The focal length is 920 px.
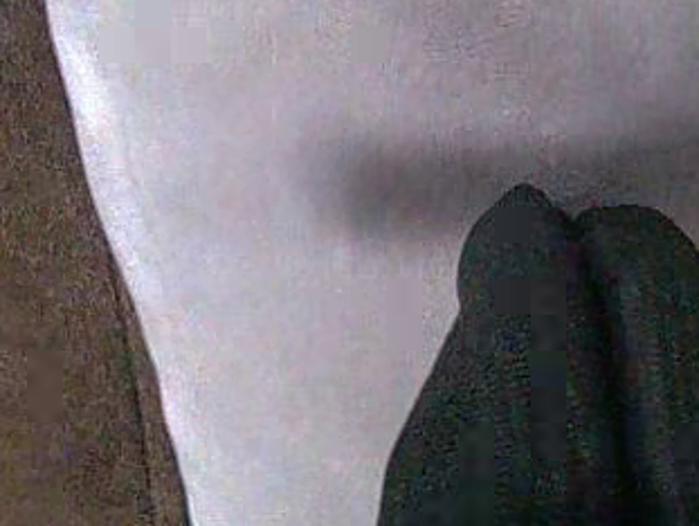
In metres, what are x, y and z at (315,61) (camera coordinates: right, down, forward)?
(-0.004, -0.023, 0.104)

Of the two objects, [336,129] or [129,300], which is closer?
[336,129]

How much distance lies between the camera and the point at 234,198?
123 millimetres

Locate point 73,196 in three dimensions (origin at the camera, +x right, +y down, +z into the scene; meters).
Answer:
(-0.049, -0.012, 0.176)

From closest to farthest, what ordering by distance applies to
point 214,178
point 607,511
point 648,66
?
point 607,511 < point 648,66 < point 214,178

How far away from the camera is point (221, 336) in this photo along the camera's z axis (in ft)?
0.47

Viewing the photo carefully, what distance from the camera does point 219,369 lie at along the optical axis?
0.15 meters

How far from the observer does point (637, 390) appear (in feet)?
0.21

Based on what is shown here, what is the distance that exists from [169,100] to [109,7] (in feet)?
0.05

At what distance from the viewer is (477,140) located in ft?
0.33

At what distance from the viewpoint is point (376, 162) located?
10.7cm

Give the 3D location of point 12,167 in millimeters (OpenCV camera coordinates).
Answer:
(-59, -17, 173)

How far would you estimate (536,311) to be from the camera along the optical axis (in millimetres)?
71

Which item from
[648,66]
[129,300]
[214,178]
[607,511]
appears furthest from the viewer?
[129,300]

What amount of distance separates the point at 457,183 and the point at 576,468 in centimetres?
4.8

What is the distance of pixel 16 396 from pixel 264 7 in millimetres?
124

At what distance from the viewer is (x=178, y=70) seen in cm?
11.8

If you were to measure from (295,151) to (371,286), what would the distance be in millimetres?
19

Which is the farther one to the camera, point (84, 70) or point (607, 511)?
point (84, 70)

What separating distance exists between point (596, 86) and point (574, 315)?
33 millimetres

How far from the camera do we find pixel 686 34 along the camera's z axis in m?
0.09

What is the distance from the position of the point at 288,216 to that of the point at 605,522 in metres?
0.07

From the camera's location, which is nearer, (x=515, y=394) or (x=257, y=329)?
(x=515, y=394)
